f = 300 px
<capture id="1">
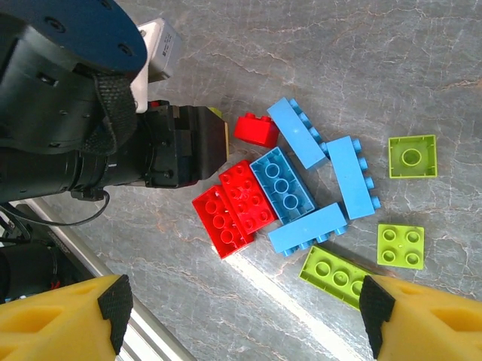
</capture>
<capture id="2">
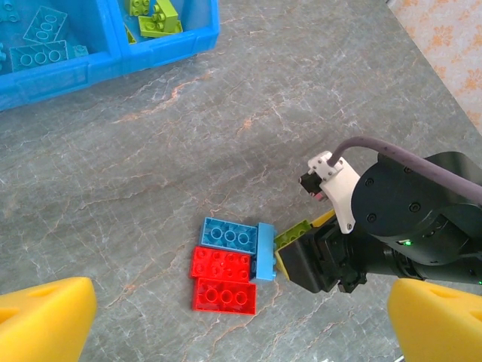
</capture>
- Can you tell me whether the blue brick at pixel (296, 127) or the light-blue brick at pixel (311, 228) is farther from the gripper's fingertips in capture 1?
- the blue brick
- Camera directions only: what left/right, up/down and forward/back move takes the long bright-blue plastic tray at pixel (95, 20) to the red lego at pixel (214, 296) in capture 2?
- right 13.4 centimeters / down 29.6 centimeters / back 2.2 centimeters
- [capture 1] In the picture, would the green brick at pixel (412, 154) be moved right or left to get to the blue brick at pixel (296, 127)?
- left
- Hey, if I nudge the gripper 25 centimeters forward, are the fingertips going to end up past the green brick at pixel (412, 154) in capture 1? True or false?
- true
